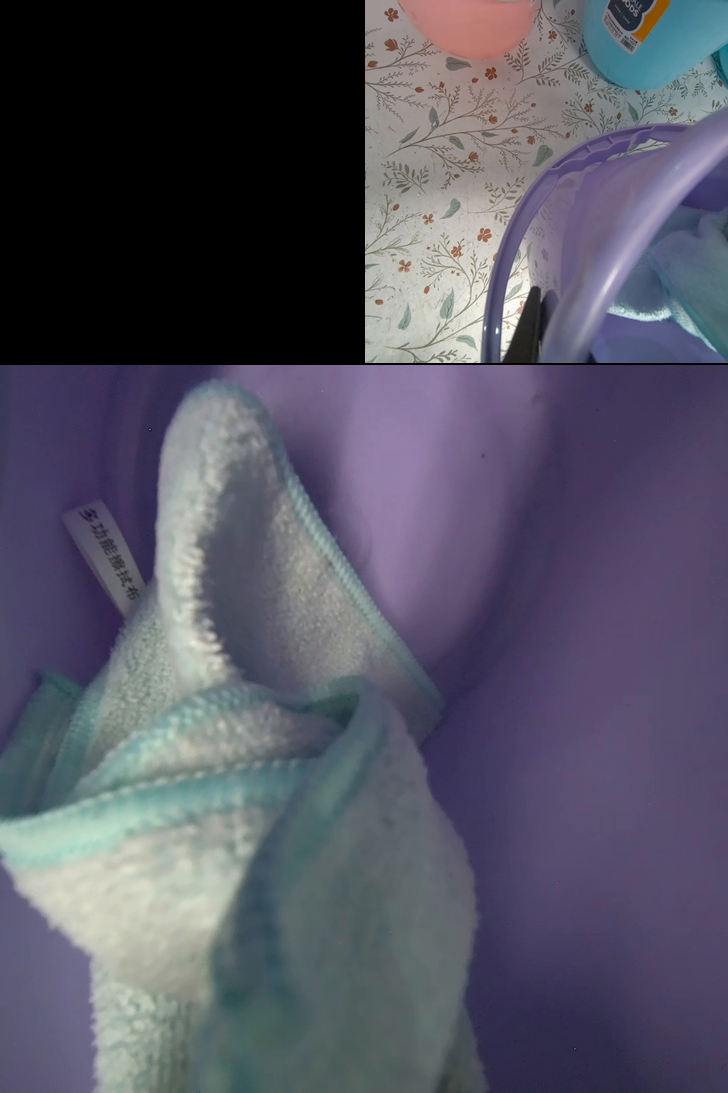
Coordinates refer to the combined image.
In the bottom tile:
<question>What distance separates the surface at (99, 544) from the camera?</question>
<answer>around 5.1 in</answer>
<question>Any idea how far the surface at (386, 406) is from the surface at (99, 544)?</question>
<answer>around 4.3 in</answer>
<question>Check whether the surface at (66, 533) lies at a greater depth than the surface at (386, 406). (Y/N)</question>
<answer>N</answer>
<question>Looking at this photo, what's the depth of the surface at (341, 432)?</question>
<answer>around 5.7 in</answer>
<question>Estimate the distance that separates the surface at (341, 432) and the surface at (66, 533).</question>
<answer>around 3.8 in</answer>
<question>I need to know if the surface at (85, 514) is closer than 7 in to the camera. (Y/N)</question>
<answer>Y</answer>
